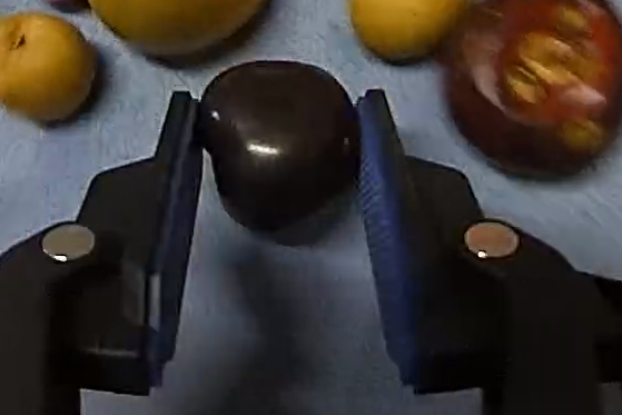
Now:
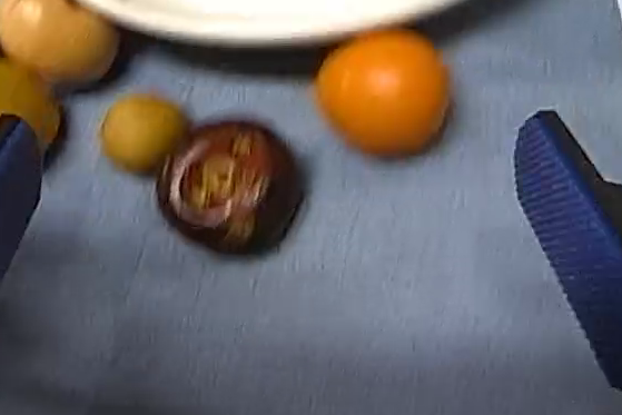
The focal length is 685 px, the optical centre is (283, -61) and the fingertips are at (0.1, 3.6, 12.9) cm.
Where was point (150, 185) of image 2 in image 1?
[426, 76]
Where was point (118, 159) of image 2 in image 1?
[377, 37]
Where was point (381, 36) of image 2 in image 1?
out of view
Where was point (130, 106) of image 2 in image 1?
out of view
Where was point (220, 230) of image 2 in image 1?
[554, 136]
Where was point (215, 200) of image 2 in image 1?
[546, 92]
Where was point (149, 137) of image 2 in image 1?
[435, 2]
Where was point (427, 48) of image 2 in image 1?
out of view
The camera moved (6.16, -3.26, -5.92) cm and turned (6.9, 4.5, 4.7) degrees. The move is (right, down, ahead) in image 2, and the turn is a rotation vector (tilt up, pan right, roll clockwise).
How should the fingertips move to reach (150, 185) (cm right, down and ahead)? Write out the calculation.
In image 1: (426, 76)
Lens distortion: noticeable, but triangulation still works here
With the camera's turn undone = (426, 76) rotated by (-6.9, -4.5, -4.7) degrees = (388, 151)
Parallax in x = 388 - 150 = 238 px
Pixels from centre = 388 - 283 = 105 px
Depth = (focal length * move right - pixels from centre * move ahead) / parallax = (685 * 6.16 - 105 * (-5.92)) / 238 = (4219.6 - (-621.6)) / 238 = 4841.2 / 238 = 20.3 cm
Right of the camera ≈ -4.2 cm
Down from the camera ≈ 7.7 cm
From the fingertips = (right, down, depth) - fingertips = (-4.2, 7.7, 20.3) - (0.1, 3.6, 12.9) = (-4.3, 4.1, 7.4) cm
Is that point where the fingertips would close? no
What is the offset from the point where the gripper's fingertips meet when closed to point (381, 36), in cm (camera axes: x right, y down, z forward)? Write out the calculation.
In image 1: out of view, so can't triangulate
Depth by eye ≈ 19.3 cm
Right of the camera = (x - centre x) * depth / focal length = (381 - 283) * 19.3 / 685 = 2.8 cm
Down from the camera = (y - centre y) * depth / focal length = (36 - (-61)) * 19.3 / 685 = 2.7 cm
From the fingertips = (right, down, depth) - fingertips = (2.8, 2.7, 19.3) - (0.1, 3.6, 12.9) = (2.7, -0.9, 6.4) cm
Is that point where the fingertips would close? no
